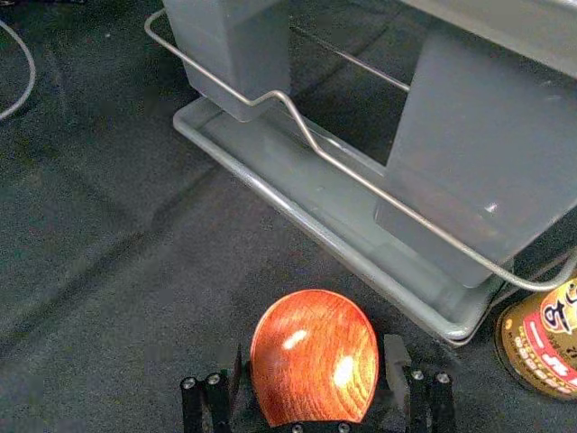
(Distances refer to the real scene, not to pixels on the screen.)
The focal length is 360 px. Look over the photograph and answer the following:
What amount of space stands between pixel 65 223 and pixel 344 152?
19.1cm

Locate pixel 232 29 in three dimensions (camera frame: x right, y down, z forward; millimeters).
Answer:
(-26, -87, 163)

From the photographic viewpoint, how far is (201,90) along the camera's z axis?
0.223m

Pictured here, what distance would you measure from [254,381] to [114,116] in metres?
0.229

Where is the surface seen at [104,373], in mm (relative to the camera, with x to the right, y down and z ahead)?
(-97, 82, 186)

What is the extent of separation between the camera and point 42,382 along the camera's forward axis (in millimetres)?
185

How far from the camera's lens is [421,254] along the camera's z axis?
0.169m

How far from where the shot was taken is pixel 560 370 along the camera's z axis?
0.144 m

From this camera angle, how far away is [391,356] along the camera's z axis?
0.168 metres

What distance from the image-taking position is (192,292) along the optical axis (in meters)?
0.207

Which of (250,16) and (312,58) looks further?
(312,58)

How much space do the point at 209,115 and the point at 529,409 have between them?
0.259 metres

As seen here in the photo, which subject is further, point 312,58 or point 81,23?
point 81,23

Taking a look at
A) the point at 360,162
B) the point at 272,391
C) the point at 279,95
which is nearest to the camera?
the point at 279,95

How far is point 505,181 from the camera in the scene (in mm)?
110

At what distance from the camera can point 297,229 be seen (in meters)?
0.226

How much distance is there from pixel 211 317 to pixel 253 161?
4.12 inches

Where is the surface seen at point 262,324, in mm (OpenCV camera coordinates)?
(-12, 52, 173)

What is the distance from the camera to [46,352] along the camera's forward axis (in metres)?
0.192

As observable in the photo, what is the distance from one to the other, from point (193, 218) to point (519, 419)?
0.683 ft

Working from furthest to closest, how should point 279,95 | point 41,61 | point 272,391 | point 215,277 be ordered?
1. point 41,61
2. point 215,277
3. point 272,391
4. point 279,95

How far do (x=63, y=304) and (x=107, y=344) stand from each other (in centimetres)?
3.9

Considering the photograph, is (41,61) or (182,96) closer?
(182,96)
